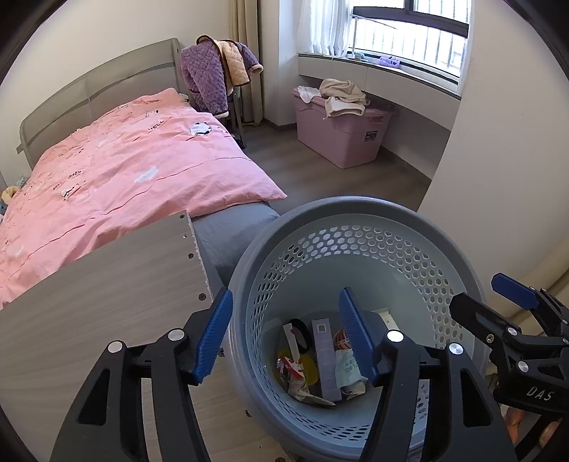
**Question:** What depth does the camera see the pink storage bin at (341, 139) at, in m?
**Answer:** 1.274 m

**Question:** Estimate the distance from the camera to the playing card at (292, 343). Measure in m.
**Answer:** 0.338 m

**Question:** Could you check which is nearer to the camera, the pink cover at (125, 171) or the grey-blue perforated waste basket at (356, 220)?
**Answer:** the grey-blue perforated waste basket

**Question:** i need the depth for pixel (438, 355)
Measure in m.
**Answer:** 0.064 m

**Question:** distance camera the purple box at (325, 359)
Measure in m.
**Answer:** 0.318 m

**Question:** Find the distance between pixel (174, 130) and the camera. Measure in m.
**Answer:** 0.673 m

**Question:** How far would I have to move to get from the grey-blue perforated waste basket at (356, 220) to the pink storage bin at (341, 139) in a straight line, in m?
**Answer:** 1.245 m

